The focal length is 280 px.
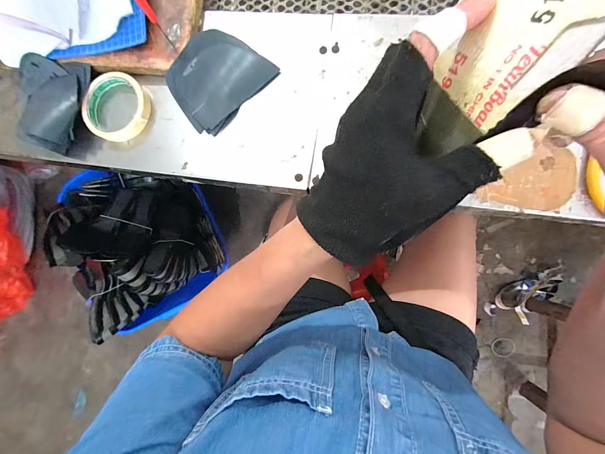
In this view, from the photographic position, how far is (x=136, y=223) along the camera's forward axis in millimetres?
817

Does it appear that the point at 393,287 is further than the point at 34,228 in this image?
No

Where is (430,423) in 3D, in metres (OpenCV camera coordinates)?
(0.088, 0.135, 0.192)

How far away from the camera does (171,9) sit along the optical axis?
0.380 meters

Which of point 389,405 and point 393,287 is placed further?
point 393,287

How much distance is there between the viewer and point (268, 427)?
167 mm

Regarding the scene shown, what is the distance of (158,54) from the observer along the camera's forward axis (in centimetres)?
37.7

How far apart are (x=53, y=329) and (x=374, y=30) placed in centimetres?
142.9

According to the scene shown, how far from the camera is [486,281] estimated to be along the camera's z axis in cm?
96.8

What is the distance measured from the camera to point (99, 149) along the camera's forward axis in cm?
40.5

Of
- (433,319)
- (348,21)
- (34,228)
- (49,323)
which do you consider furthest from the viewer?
(34,228)

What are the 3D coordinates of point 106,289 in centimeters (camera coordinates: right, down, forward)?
(-58.9, 19.0, 84.2)

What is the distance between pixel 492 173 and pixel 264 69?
1.078 feet

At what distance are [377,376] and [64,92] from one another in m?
0.538

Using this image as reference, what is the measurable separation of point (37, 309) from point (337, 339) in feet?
4.787

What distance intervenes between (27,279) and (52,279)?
7.31 inches

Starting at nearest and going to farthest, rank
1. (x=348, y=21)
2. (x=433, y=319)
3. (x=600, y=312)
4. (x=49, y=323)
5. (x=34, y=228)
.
(x=600, y=312)
(x=348, y=21)
(x=433, y=319)
(x=49, y=323)
(x=34, y=228)

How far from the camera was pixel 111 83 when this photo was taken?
401 millimetres

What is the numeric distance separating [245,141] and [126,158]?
173 mm

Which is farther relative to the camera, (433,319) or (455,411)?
(433,319)

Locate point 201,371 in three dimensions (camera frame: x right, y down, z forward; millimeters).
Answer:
(-81, 117, 225)

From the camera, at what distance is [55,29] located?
367mm

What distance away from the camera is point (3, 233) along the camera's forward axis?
3.315ft
